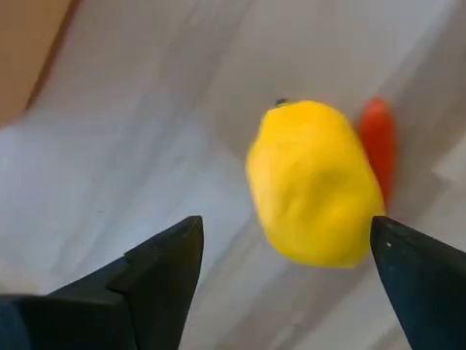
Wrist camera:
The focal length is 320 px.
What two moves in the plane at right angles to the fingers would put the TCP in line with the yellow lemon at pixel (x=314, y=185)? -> Right 0.3 in, up 0.7 in.
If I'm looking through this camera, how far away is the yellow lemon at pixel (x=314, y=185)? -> 4.2 in.
